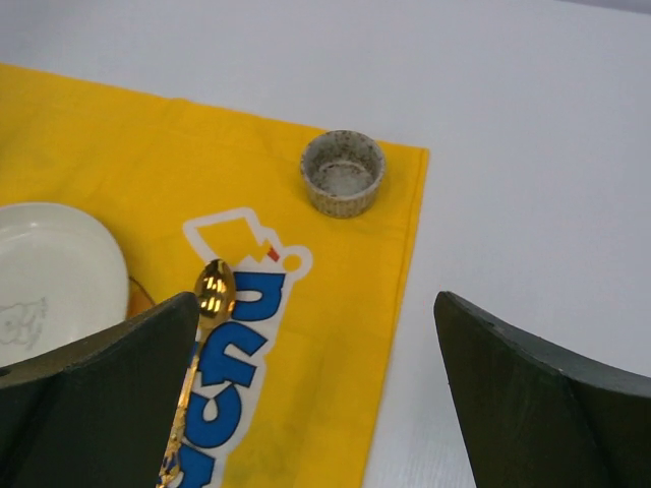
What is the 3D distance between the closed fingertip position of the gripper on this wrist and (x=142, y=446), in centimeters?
7.1

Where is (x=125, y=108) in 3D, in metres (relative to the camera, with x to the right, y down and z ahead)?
(-0.212, -0.148, 0.420)

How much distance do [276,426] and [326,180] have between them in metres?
0.210

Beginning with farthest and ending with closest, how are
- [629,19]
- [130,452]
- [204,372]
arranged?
[629,19]
[204,372]
[130,452]

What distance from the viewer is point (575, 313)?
0.315 m

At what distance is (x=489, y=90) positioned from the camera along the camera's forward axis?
0.421 metres

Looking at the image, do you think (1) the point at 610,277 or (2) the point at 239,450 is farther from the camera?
(1) the point at 610,277

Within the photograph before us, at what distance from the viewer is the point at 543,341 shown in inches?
3.90

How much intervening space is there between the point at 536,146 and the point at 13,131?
53.1 cm

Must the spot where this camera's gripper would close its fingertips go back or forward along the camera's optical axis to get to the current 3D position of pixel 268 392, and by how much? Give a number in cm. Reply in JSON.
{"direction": "forward", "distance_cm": 14.2}

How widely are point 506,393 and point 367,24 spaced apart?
48.1 cm

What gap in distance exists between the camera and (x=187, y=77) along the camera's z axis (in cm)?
43.8

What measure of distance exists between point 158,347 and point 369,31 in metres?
0.463

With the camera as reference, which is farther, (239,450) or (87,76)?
(87,76)

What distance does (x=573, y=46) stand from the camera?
17.69 inches

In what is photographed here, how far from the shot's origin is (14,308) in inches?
12.61

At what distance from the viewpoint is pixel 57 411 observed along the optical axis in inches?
2.78

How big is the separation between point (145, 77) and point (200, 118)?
0.311 feet

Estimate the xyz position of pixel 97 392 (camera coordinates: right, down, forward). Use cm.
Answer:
(-4.8, 3.1, 8.3)

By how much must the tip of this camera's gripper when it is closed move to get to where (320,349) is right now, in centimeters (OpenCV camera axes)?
(0.0, 5.8, 15.5)

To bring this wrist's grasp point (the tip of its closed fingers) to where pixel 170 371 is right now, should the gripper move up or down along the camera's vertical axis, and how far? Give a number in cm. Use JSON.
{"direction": "down", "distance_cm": 1.8}

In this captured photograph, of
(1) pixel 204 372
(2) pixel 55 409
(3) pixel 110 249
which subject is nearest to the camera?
(2) pixel 55 409

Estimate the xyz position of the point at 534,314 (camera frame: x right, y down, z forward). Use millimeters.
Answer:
(166, 54, 315)

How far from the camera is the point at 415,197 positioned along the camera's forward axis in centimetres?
36.4

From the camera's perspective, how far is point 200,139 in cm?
39.7

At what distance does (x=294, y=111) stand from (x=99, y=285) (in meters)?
0.247
